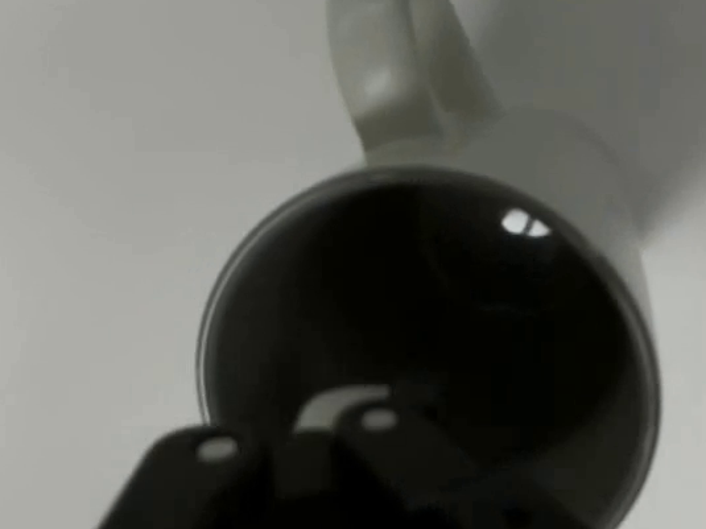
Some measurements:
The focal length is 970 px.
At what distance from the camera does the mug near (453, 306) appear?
27.7cm
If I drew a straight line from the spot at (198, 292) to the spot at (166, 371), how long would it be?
3.2cm
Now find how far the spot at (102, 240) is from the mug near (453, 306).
11.9cm
